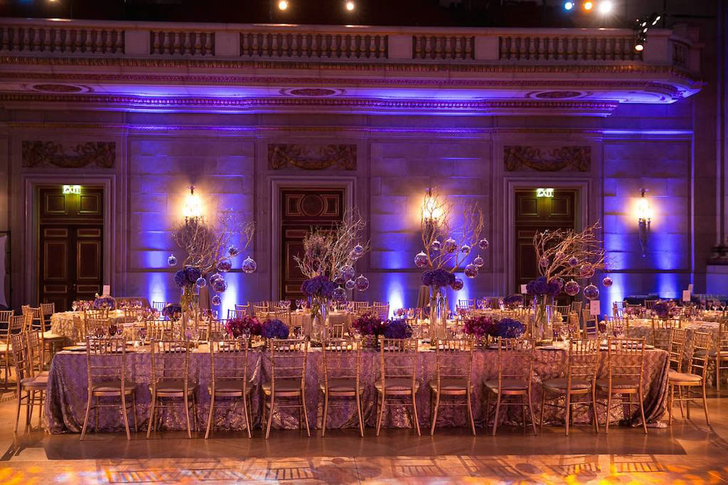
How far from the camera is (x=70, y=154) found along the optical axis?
12312mm

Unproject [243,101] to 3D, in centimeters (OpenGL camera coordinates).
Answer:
(-206, 242, -1243)

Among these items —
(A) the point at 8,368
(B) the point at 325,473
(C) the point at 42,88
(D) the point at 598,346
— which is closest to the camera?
(B) the point at 325,473

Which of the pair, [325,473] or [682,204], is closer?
[325,473]

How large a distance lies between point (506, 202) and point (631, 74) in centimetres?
290

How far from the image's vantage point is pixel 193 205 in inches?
490

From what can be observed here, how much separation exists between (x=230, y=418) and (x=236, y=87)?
656 cm

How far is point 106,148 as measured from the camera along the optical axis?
12359mm

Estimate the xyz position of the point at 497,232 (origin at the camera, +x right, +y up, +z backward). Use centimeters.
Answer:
(234, 17, -1273)

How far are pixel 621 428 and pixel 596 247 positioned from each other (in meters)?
6.18

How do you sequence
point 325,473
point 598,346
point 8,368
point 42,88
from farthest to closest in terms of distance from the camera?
point 42,88, point 8,368, point 598,346, point 325,473

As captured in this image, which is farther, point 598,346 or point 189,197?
point 189,197

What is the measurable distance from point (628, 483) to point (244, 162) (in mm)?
8986

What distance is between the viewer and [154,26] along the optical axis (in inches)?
450

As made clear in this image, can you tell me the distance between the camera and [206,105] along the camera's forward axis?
1241 cm

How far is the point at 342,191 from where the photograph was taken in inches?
505

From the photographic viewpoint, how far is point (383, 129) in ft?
41.5

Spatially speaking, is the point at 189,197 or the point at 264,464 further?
the point at 189,197

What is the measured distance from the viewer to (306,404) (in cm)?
641

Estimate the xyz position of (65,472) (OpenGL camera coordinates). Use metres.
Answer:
(-2.16, -1.66, -5.25)

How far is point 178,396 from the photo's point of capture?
6.40 m

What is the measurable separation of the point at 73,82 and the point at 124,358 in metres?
6.69

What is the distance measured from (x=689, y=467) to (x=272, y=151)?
346 inches
